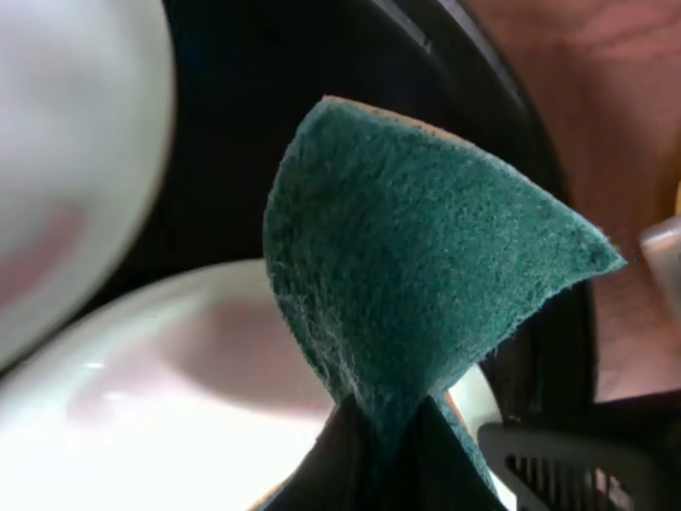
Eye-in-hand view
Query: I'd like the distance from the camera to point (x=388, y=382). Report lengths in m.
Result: Its depth is about 0.084 m.
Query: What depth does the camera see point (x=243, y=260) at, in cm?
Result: 16.5 cm.
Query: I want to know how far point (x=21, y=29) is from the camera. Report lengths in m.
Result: Its depth is about 0.142 m.
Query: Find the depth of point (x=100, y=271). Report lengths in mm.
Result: Its depth is about 144 mm.
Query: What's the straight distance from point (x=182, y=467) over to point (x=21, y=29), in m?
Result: Close to 0.138 m.
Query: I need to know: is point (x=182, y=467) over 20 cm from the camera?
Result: no
